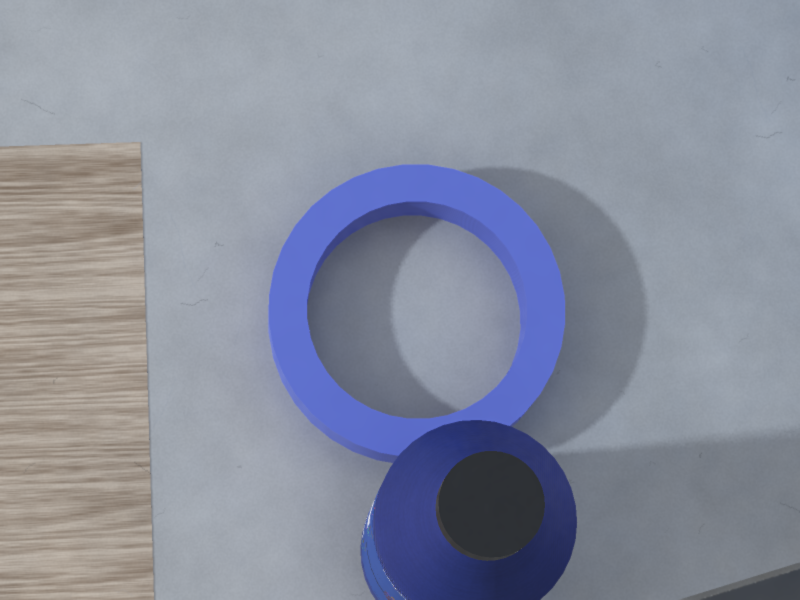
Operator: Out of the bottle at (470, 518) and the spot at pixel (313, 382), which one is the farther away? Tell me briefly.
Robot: I'd go with the spot at pixel (313, 382).
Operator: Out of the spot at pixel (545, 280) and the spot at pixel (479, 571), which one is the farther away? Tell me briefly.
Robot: I'd go with the spot at pixel (545, 280).
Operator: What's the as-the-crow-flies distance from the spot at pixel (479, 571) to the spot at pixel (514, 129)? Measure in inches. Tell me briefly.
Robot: Estimated: 8.9 inches.
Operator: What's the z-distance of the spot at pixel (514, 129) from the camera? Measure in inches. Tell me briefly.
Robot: 36.2 inches or so.
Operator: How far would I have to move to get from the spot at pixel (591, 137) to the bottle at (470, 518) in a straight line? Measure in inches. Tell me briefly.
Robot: 9.4 inches or so.
